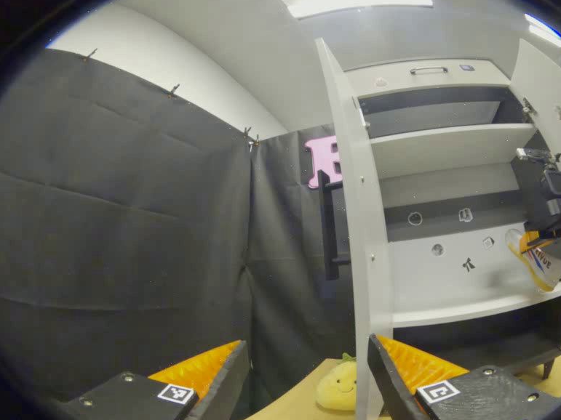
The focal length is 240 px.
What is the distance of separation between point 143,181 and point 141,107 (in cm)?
42.5

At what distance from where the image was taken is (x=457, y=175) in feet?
1.90

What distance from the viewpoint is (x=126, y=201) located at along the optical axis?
729 millimetres

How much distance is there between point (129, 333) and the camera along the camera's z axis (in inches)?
22.33

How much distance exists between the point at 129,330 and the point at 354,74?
1218 millimetres

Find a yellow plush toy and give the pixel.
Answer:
(339,391)

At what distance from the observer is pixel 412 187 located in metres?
0.66

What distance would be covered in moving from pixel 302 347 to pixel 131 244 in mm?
768

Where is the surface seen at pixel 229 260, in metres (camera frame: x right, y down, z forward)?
(-0.238, 0.260, 1.032)

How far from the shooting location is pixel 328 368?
2.073ft

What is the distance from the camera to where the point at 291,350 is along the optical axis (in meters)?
0.76

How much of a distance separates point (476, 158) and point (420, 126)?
0.705ft

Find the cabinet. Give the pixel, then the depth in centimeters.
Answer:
(454, 150), 48.6 centimeters

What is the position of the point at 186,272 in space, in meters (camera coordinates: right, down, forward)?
(-0.385, 0.280, 0.857)

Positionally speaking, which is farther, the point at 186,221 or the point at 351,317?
the point at 186,221

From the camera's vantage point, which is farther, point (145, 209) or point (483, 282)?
point (145, 209)

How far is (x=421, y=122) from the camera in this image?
60.5 centimetres

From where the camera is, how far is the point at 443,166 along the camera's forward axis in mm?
591

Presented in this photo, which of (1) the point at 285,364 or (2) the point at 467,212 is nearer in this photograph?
(2) the point at 467,212
